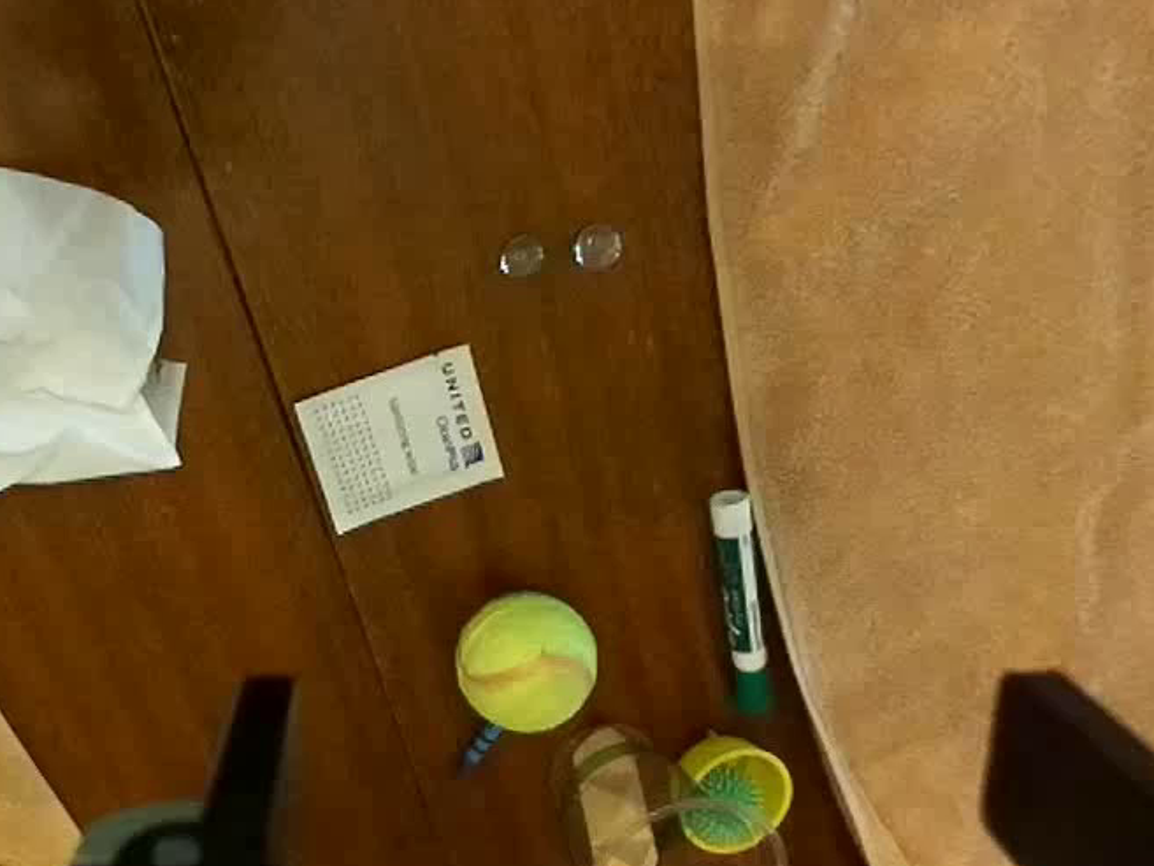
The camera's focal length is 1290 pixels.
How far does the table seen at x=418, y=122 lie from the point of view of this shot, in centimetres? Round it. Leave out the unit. 52
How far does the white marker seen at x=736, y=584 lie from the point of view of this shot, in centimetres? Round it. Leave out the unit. 62
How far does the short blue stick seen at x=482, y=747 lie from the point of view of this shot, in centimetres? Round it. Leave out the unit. 63
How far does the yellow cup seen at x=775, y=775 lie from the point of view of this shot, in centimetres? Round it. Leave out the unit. 65
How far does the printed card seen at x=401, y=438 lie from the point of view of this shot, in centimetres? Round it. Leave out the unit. 57
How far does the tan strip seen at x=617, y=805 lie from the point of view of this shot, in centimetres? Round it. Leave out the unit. 60
